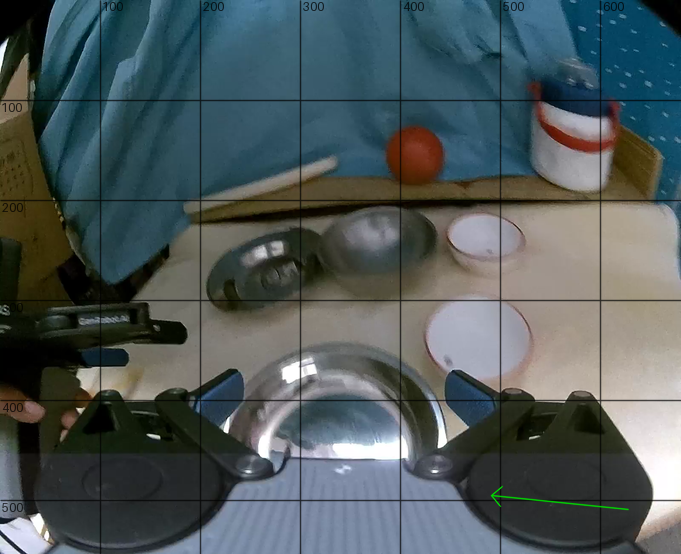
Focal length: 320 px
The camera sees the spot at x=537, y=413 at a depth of 73 mm.
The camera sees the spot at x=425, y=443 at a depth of 178 mm.
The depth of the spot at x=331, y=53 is 303 mm.
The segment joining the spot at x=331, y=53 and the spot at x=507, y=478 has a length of 420 mm.
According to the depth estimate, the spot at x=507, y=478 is 45 mm from the camera.
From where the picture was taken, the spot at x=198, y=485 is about 44 mm away.
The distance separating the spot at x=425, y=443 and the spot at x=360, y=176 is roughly 343 mm.
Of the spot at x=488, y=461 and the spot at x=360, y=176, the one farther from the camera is the spot at x=360, y=176.
